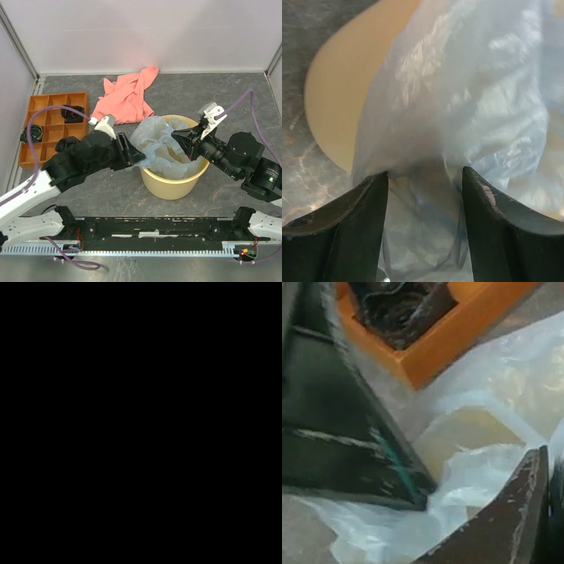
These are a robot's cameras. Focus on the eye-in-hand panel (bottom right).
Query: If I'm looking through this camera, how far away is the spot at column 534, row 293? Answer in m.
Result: I'd estimate 0.642 m.
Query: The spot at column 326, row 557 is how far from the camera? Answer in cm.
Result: The depth is 54.9 cm.
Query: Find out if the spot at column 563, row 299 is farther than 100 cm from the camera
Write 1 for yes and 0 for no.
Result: 0
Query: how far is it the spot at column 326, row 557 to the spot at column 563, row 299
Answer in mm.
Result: That's roughly 343 mm.
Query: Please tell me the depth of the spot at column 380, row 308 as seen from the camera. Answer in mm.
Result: I'd estimate 627 mm.
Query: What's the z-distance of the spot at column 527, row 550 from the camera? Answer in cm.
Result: Maybe 8.5 cm.
